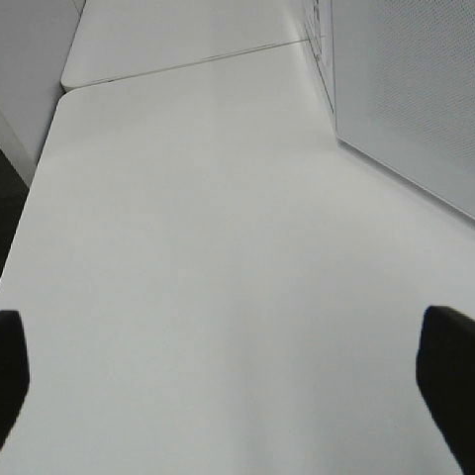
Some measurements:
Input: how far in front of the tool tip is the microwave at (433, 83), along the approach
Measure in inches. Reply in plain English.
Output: The microwave at (433, 83) lies ahead of the gripper tips, along the gripper axis, by 11.2 in.
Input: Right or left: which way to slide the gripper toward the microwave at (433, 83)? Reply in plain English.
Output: The lateral correction needed for the microwave at (433, 83) is to the right.
